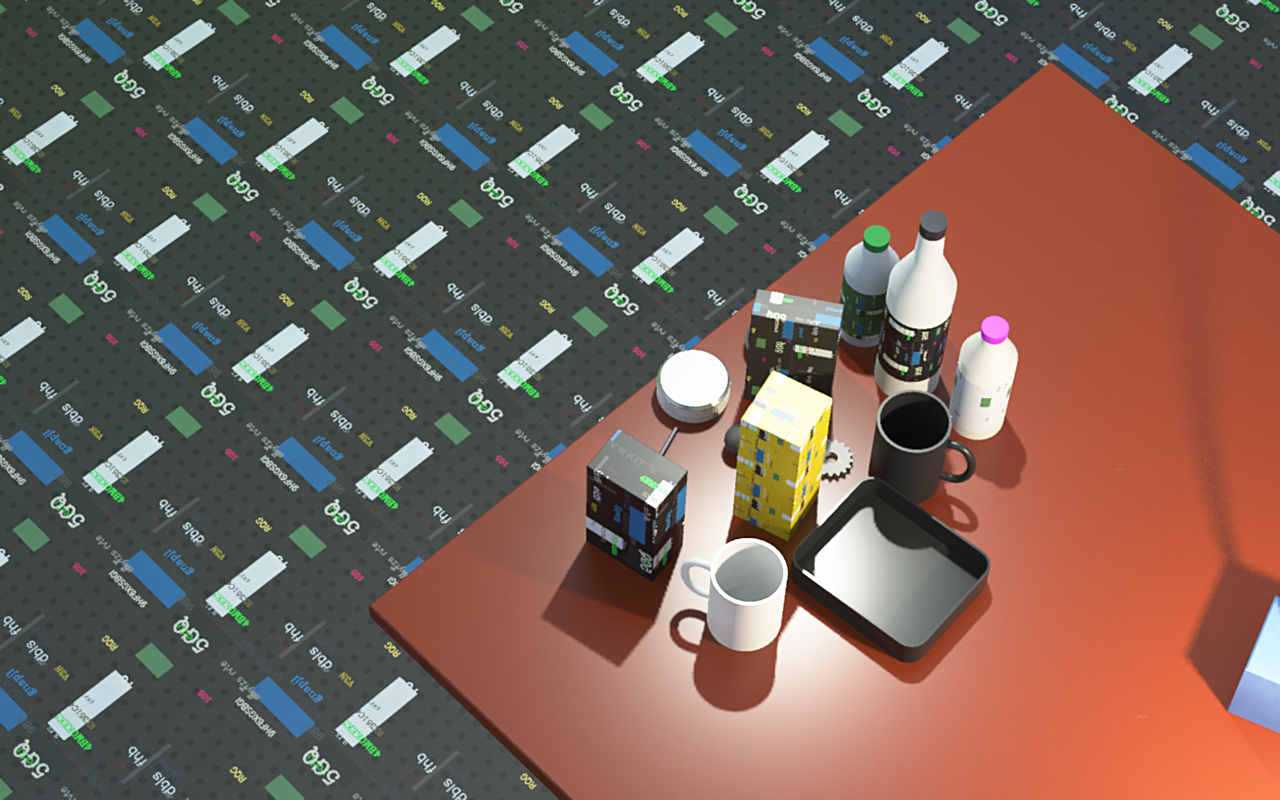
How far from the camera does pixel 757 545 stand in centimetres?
311.7

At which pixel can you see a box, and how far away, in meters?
(792, 341), 3.220 meters

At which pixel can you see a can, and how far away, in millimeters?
[693, 386], 3305 millimeters

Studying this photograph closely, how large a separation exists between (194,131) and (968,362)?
66.66 inches

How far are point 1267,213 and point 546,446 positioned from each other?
119.5 centimetres

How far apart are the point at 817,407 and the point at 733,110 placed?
1.50 metres

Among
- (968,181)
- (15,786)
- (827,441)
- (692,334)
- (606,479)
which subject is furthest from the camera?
(692,334)

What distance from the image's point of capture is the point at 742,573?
124.87 inches

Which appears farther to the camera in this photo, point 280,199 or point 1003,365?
point 280,199

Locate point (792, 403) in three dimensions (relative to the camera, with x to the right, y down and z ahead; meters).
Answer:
(0.165, 0.004, 3.098)

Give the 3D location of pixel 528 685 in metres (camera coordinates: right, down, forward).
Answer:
(-0.122, 0.313, 3.128)

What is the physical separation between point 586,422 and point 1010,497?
1.05 m

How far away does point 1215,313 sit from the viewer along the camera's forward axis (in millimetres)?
3421

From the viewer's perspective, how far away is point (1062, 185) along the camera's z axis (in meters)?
3.52

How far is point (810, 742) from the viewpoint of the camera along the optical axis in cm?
309.7

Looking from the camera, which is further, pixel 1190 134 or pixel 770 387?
pixel 1190 134

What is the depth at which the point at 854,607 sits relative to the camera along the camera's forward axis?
3.15 meters

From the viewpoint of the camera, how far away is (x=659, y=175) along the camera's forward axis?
14.579 feet

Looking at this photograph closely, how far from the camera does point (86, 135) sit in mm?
4463
